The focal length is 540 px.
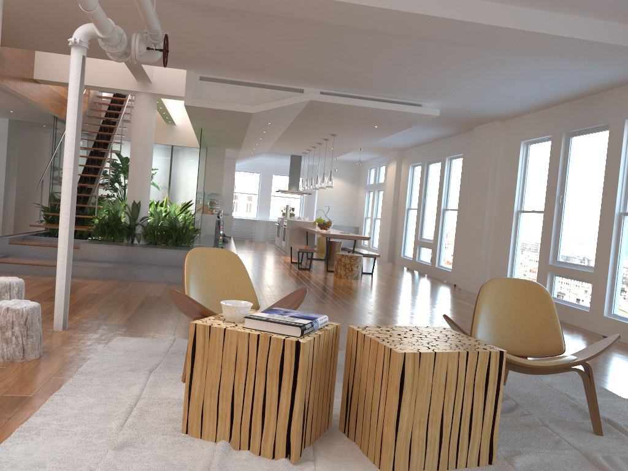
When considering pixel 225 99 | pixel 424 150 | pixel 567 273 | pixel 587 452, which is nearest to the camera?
pixel 587 452

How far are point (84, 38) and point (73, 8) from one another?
4.07ft

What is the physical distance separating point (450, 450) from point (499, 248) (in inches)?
250

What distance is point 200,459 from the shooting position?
2.21 m

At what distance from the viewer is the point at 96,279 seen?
6637mm

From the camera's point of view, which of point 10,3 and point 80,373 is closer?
point 80,373

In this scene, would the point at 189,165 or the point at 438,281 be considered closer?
the point at 438,281

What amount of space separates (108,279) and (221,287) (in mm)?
3493

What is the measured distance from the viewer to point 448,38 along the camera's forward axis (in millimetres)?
4641

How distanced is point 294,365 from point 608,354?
3.92m

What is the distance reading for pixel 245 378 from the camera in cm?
232

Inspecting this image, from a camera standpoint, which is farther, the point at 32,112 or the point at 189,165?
the point at 189,165

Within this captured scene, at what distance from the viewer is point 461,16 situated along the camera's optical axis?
4189mm

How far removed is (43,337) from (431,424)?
9.45 ft

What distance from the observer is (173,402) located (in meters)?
2.80

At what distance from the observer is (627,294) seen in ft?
18.7

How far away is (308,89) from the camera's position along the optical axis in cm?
729

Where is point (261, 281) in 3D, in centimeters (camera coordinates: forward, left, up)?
(783, 76, -66)

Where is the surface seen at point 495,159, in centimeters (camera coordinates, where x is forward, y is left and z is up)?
(846, -282, 118)

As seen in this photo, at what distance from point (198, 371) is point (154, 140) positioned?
10477 millimetres

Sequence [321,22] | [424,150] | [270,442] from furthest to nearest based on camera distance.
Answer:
[424,150]
[321,22]
[270,442]

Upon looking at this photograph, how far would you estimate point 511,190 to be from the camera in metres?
8.02

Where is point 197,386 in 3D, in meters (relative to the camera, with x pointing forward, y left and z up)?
(2.40, 0.52, -0.67)
